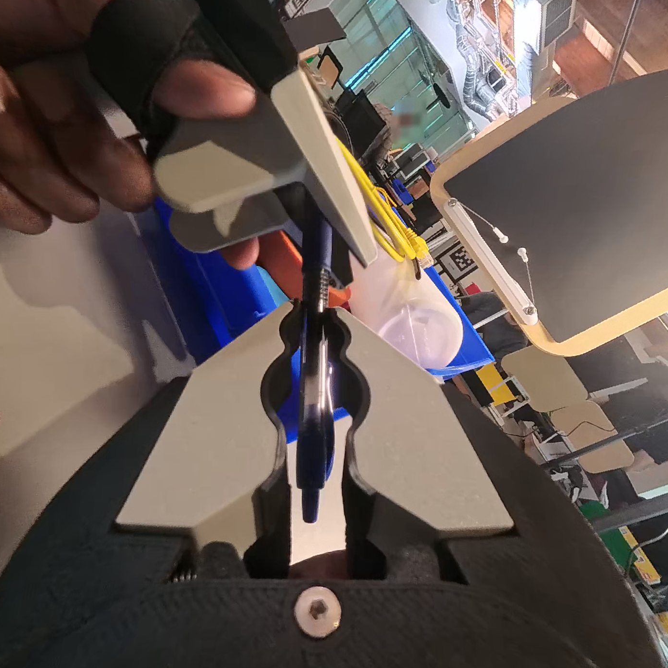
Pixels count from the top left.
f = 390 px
From where the picture was taken, the point at 185,183 is about 12.6 cm away.
Relative to the camera, the point at 70,110 sits at a depth of 12.5 cm.
In this image, the depth of the point at 545,177 is roughly 56.0 cm.
The point at 421,279 has a depth from the camera of 29.6 cm.
The z-distance from the camera to the point at 38,418 is 13.1 cm.
The distance from the camera to the point at 56,55 is 12.5 cm.
Measured from the camera, the point at 647,185 is 53.4 cm away.
Measured in 3D, the distance from the point at 545,177 to the point at 647,185 is 12.2 cm.
